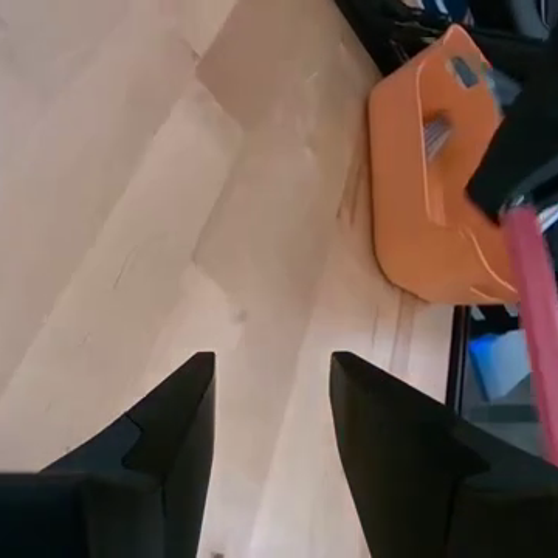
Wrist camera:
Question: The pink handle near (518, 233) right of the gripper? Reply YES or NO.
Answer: YES.

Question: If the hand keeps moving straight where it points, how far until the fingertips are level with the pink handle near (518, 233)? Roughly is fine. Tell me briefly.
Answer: Close to 8 centimeters.

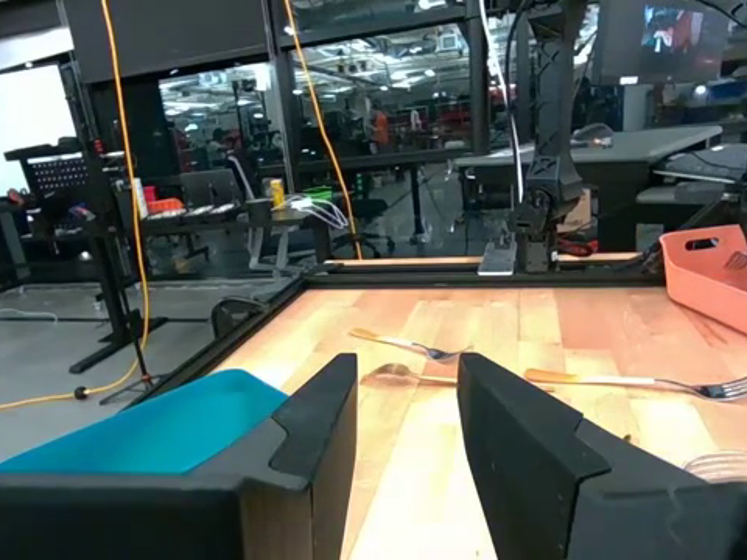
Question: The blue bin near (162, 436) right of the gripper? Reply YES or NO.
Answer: NO.

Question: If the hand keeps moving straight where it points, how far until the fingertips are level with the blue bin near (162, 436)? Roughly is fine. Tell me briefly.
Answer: Close to 25 centimeters.

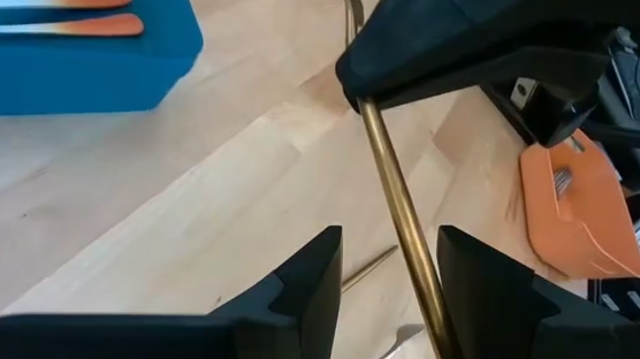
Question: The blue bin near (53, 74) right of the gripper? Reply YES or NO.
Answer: NO.

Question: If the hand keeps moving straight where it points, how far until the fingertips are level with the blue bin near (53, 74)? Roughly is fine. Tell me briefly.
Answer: Close to 9 centimeters.

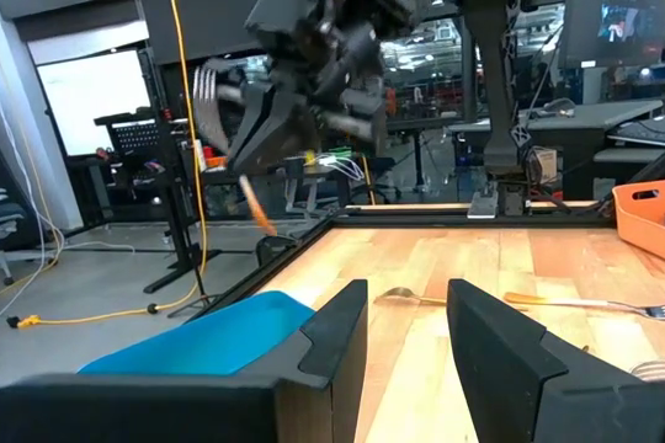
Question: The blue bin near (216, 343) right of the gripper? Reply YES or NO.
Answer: NO.

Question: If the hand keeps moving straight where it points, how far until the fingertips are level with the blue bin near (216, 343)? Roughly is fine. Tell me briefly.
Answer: Close to 25 centimeters.

